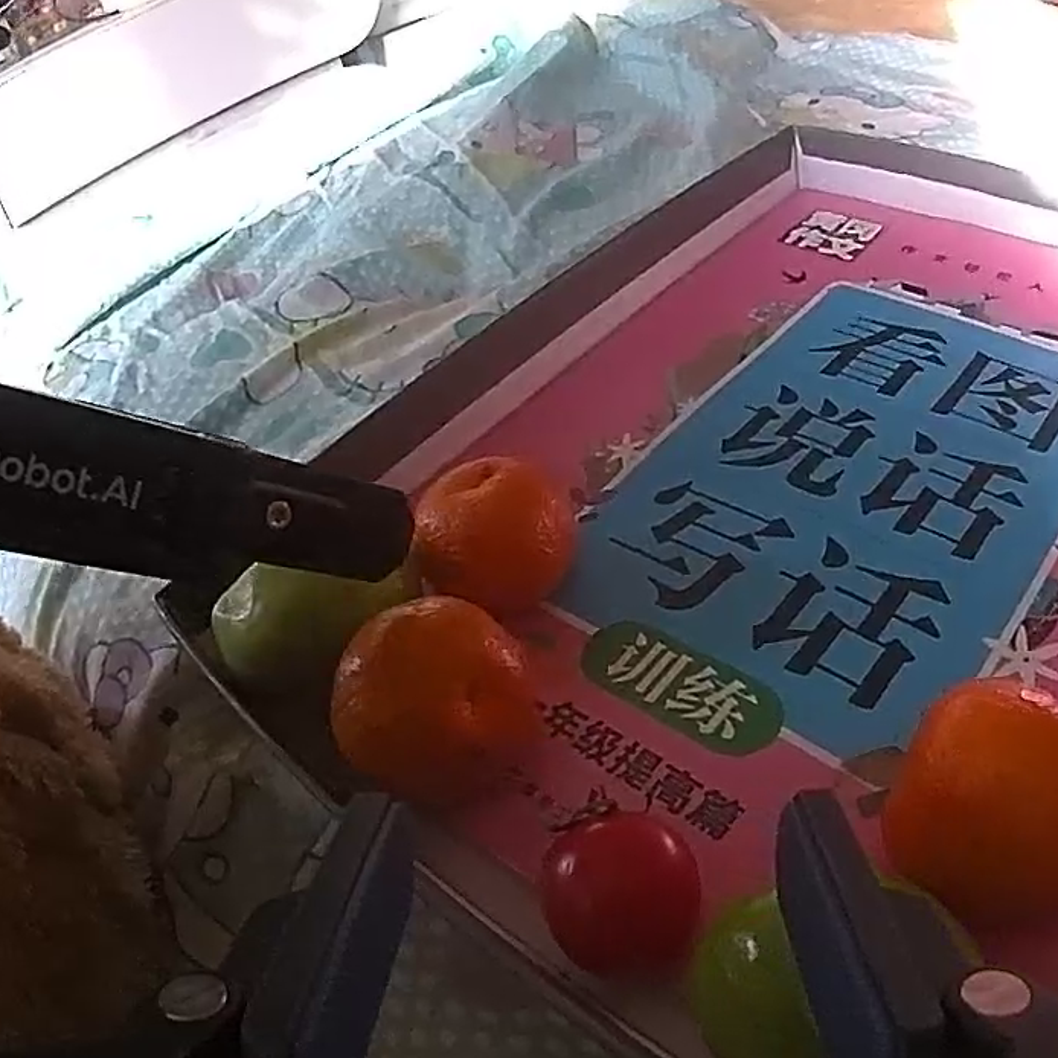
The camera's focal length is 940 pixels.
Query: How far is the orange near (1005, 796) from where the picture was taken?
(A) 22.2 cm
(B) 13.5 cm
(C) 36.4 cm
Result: B
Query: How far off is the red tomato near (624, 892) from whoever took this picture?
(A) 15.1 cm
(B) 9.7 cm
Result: A
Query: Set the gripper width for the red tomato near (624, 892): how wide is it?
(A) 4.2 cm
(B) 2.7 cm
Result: B
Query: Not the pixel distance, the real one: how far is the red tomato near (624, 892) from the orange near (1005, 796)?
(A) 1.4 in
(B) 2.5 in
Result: B
